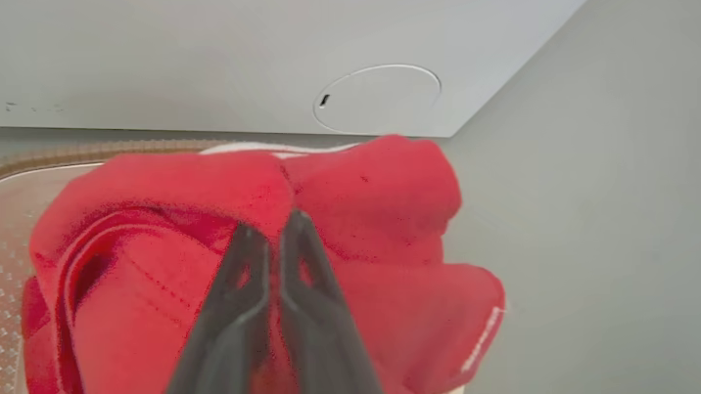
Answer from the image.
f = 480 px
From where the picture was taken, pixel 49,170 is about 11.0 inches away.
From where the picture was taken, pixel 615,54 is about 27.9 inches away.
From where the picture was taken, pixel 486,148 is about 22.8 inches away.
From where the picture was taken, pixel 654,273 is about 22.3 inches away.
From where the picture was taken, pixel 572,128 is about 24.7 inches away.
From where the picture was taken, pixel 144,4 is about 11.8 inches away.
